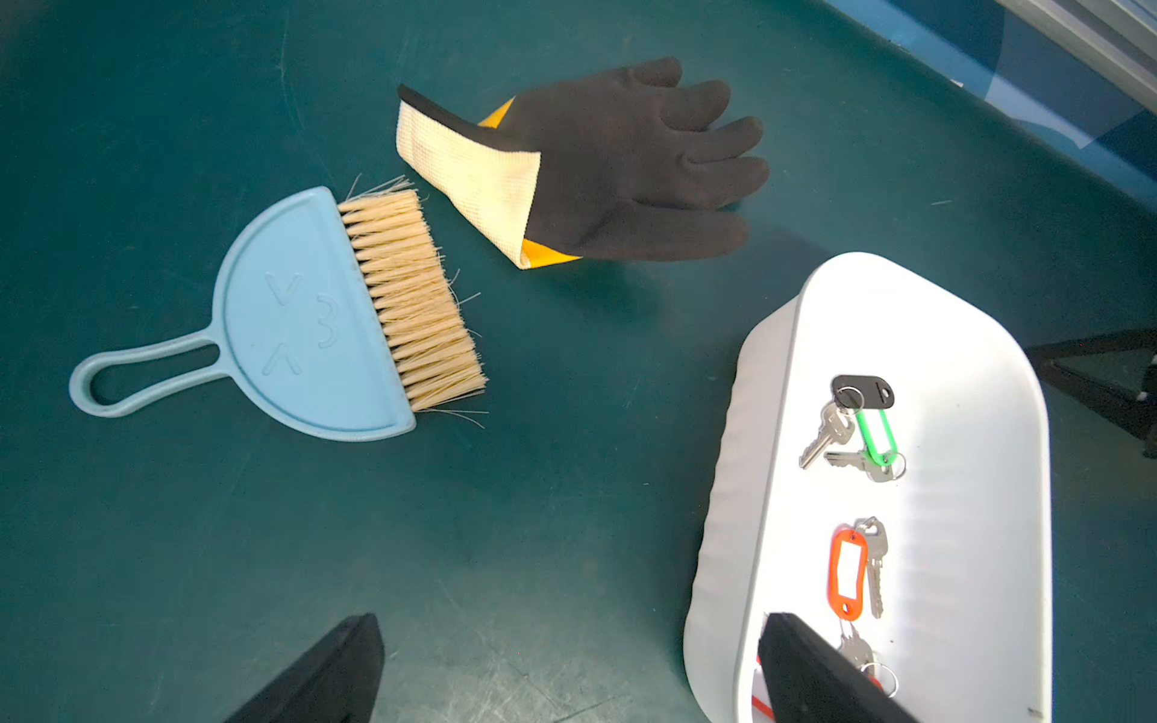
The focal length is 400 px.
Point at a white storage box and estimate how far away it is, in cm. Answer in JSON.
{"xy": [962, 634], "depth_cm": 21.0}
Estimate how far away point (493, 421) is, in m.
0.204
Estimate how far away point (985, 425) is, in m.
0.225
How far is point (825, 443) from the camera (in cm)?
24.2
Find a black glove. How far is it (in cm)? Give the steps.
Location: (600, 146)
Edge pixels: (433, 184), (745, 151)
Size in the image = sqrt((745 - 433)^2 + (184 - 151)^2) = 314 px
True size: about 18.7 cm
Depth = focal length * true size / size in the image = 400 * 18.7 / 314 = 23.8 cm
